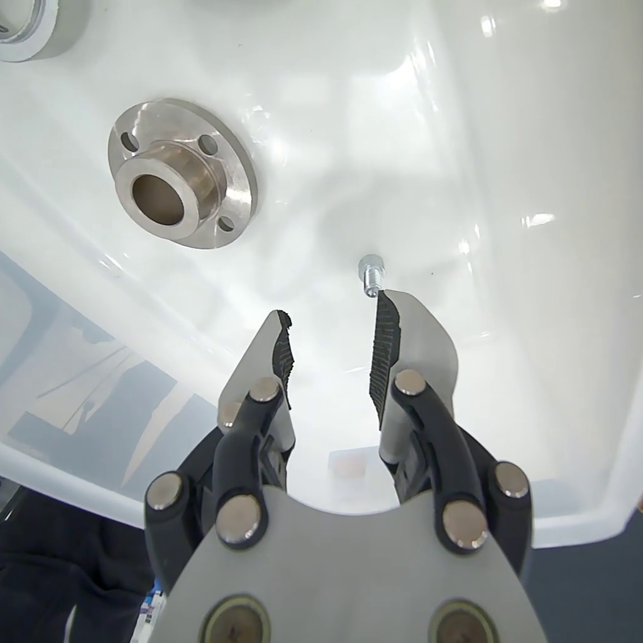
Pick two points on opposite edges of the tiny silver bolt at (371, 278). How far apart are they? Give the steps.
Real span ≈ 2.0 cm
Endpoints: (371, 254), (371, 297)
Span in the image = 297 - 254 = 43 px
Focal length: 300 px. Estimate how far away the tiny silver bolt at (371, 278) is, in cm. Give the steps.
Depth = focal length · real span / span in the image = 300 · 2.0 / 43 = 14.0 cm
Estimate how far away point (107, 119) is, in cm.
10.6
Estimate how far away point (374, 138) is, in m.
0.107
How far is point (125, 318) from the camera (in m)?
0.180
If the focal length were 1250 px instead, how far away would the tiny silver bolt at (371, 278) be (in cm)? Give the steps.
Depth = focal length · real span / span in the image = 1250 · 2.0 / 43 = 58.1 cm
